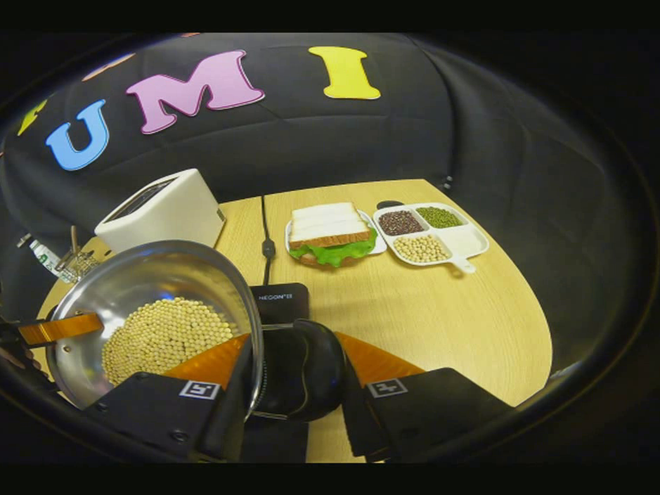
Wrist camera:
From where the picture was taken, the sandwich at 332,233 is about 25 cm away.
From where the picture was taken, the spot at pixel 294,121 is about 49 cm away.
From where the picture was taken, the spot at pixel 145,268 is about 17 cm away.
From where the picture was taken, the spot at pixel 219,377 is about 7 cm away.
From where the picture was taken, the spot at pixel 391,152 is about 61 cm away.
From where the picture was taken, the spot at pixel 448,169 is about 67 cm away.
